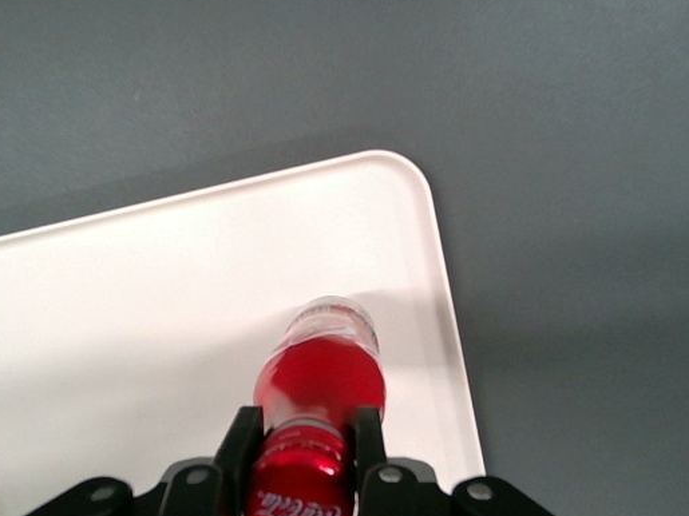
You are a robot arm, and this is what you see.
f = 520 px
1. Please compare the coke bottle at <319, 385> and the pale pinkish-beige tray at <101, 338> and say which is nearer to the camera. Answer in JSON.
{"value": "coke bottle"}
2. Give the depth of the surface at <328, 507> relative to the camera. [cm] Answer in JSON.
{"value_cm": 12.5}
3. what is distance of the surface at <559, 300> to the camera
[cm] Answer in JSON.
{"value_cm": 34.0}
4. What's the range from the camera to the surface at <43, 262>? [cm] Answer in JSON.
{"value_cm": 34.6}
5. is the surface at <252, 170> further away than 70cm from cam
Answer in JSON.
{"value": false}
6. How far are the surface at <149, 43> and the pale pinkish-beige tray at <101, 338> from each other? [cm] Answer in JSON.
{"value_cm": 20.0}
